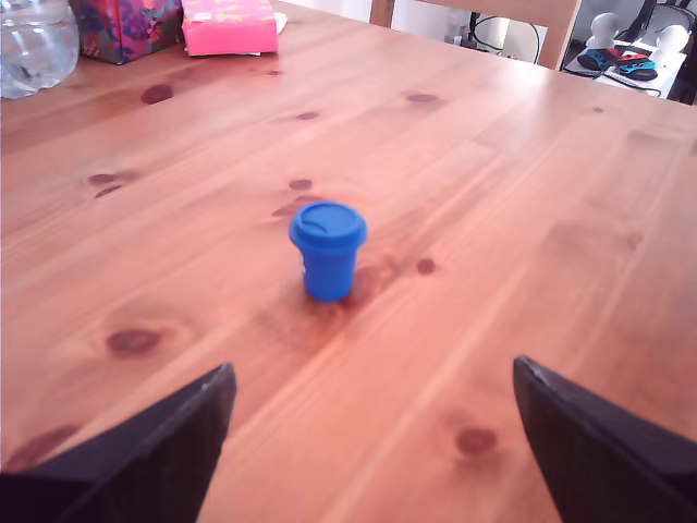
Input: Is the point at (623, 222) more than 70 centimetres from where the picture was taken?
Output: no
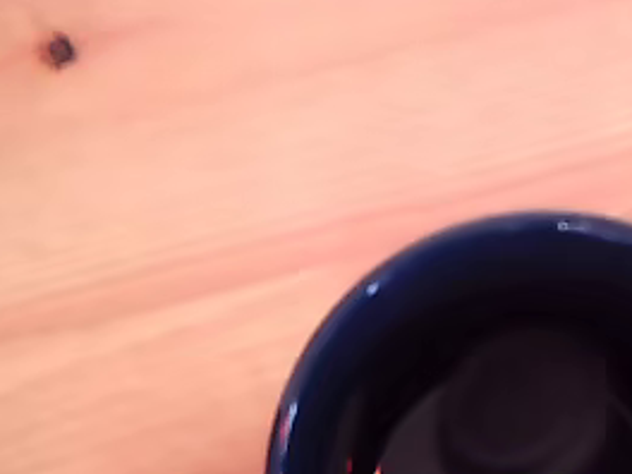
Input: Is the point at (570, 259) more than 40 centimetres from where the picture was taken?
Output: no
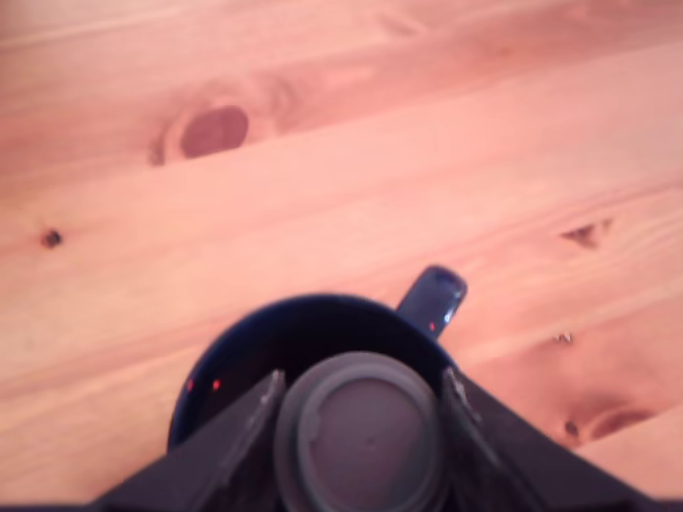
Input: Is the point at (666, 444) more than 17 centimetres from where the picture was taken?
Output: yes
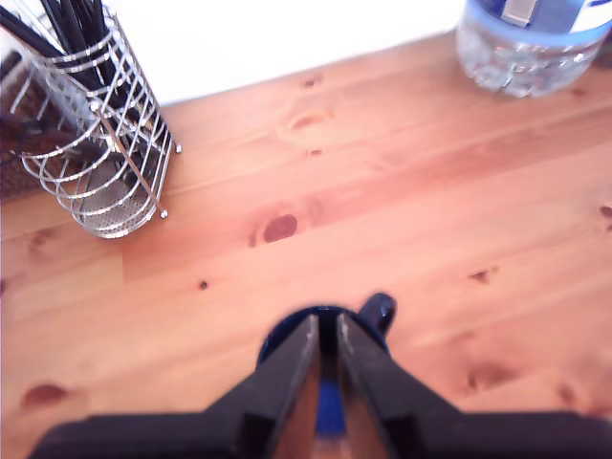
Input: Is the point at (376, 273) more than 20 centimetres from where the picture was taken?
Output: yes
